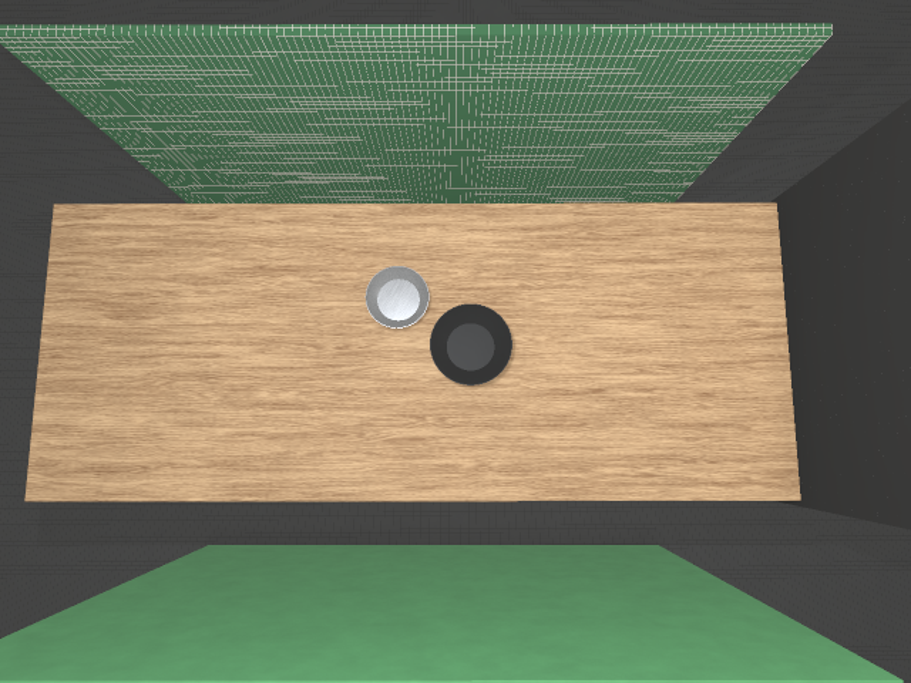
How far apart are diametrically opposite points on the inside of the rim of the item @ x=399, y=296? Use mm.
115 mm.
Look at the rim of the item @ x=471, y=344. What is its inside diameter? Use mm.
146 mm.
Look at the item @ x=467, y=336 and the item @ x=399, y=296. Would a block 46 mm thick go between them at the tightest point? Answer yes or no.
No.
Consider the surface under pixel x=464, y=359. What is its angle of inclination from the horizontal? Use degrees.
0 deg.
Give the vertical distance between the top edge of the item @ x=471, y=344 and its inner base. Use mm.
36 mm.
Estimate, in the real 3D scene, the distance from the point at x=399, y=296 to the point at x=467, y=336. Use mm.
148 mm.
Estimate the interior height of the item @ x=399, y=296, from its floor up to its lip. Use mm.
25 mm.
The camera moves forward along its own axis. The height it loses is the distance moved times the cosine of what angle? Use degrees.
8 deg.
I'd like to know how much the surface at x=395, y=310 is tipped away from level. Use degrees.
1 deg.
